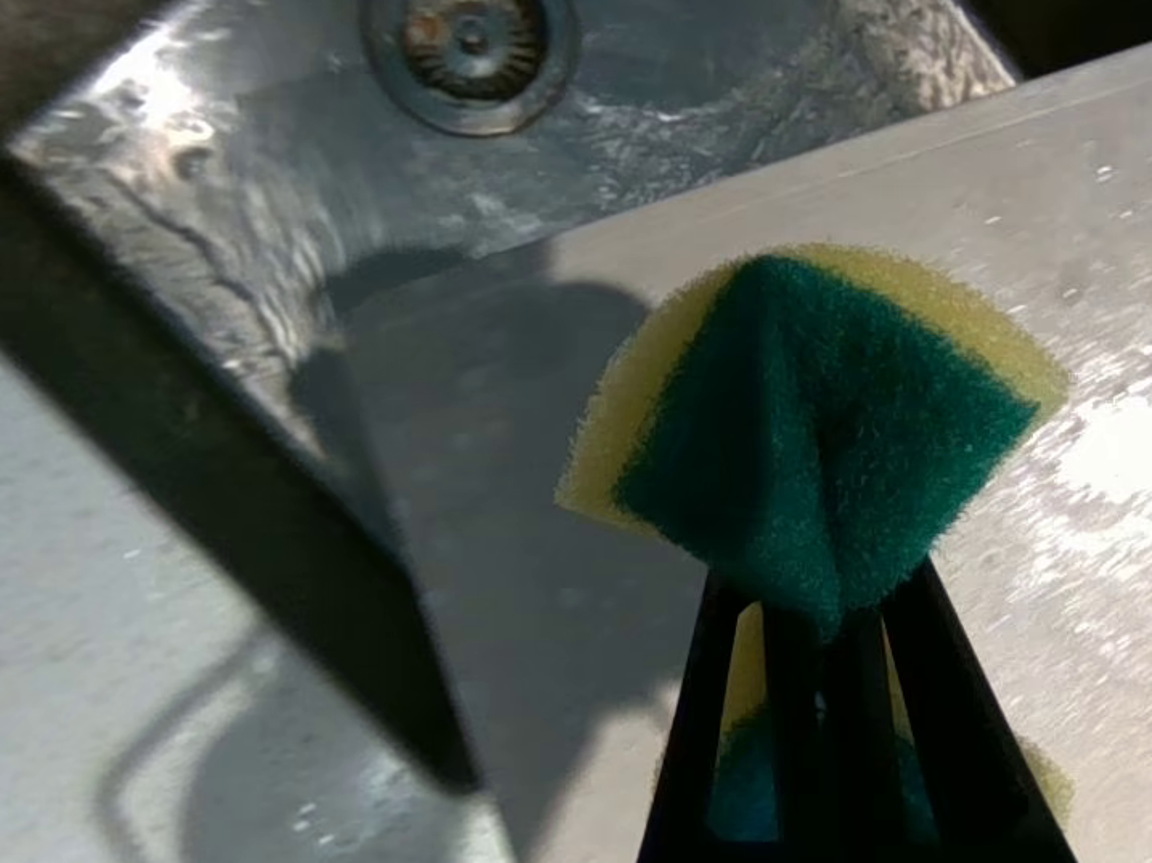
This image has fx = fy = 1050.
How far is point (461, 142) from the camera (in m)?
0.611
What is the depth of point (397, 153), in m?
0.605
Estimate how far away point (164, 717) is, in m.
0.389
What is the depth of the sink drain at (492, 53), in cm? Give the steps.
Actual span: about 11.8 cm
Opposite edges: (368, 53), (574, 53)
Apparent span = 574 - 368 = 206 px
Distance from the camera = focal length * actual span / apparent span = 1050 * 11.8 / 206 = 60.1 cm
